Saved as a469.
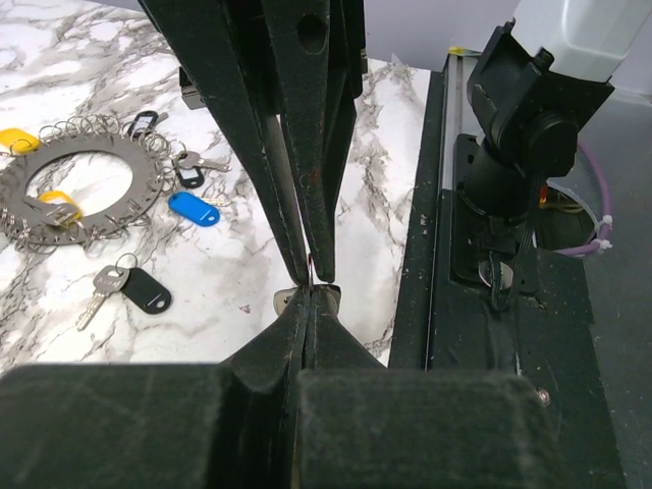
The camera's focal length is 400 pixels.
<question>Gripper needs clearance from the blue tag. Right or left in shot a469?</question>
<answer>Right</answer>
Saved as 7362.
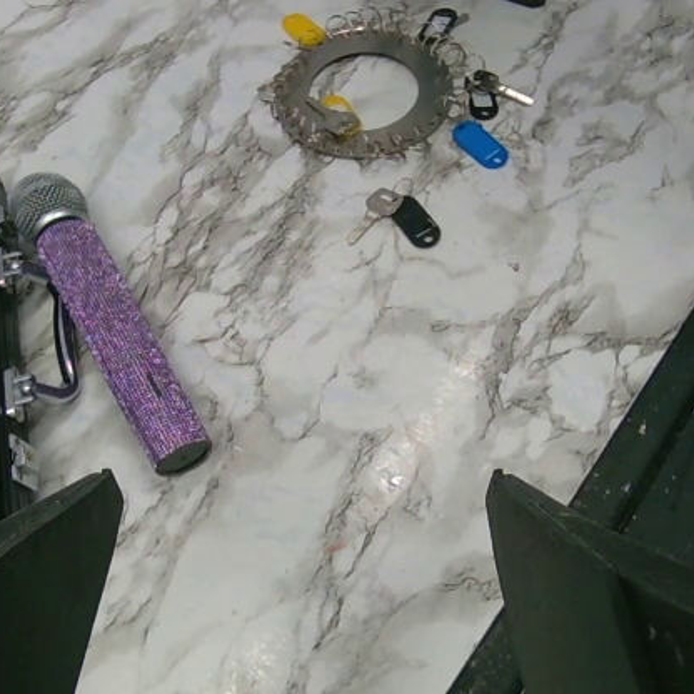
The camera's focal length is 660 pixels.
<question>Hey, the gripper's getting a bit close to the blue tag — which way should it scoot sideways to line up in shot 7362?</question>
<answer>Right</answer>
